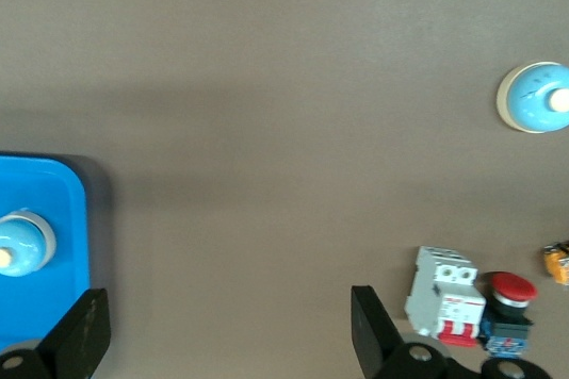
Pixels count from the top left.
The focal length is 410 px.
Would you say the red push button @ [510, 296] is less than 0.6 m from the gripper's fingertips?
Yes.
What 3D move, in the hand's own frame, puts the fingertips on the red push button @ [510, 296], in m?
0.251 to the right; 0.108 down; 0.205 forward
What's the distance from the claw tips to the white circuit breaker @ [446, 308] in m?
0.269
